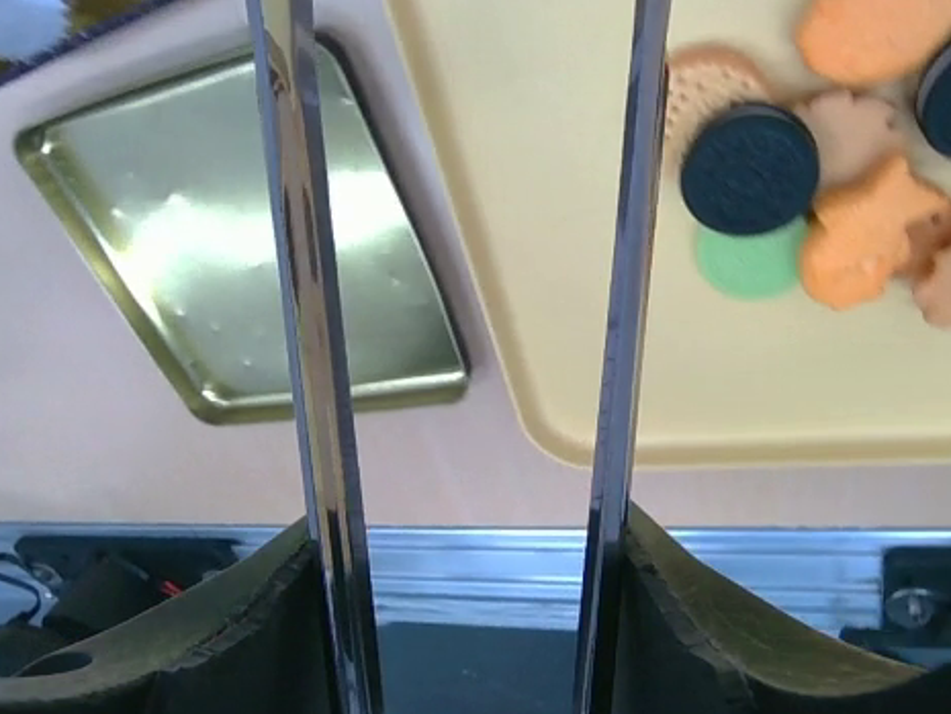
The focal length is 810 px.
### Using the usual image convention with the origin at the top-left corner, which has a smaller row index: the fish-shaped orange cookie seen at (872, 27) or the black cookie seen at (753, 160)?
the fish-shaped orange cookie

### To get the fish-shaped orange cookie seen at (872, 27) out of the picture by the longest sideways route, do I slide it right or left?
left

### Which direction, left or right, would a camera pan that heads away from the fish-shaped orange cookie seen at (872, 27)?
left

